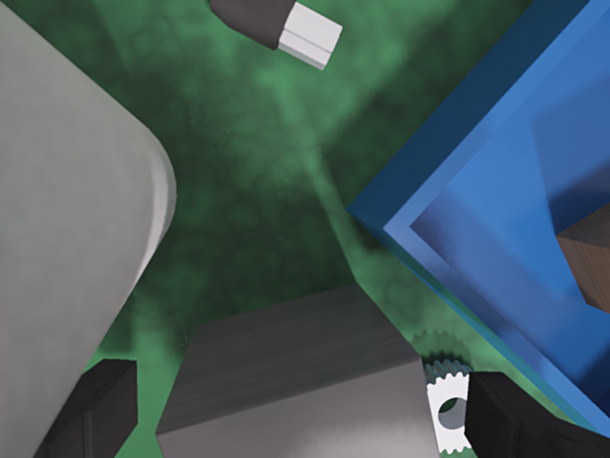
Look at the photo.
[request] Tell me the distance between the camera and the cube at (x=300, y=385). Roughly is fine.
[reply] Approximately 8 centimetres
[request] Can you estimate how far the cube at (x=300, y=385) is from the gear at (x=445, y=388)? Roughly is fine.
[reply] Approximately 8 centimetres
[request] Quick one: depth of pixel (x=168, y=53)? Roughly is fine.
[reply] Approximately 12 centimetres
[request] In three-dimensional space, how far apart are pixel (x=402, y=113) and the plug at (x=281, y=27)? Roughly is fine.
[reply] Approximately 5 centimetres
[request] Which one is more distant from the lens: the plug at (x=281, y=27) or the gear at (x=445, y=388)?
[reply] The gear
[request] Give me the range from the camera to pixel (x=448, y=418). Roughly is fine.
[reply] Approximately 15 centimetres
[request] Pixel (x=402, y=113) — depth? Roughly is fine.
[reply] Approximately 13 centimetres
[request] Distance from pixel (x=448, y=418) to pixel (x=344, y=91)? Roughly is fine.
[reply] Approximately 12 centimetres
